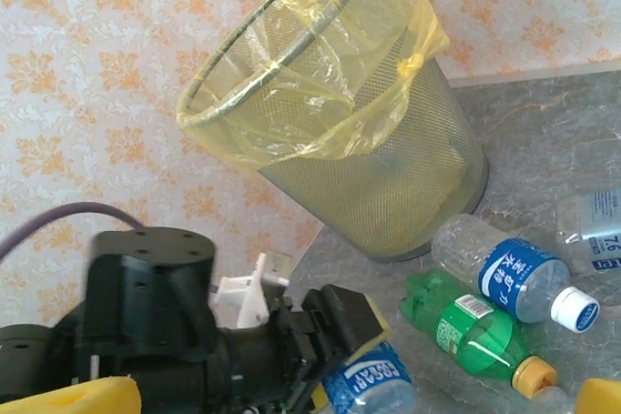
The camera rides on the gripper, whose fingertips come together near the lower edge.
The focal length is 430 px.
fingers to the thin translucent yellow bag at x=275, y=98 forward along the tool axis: 29.1 cm
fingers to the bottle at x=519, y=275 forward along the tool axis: 23.3 cm
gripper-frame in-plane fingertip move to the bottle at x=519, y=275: right: 13.1 cm / down: 11.0 cm
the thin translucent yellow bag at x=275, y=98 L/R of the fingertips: left
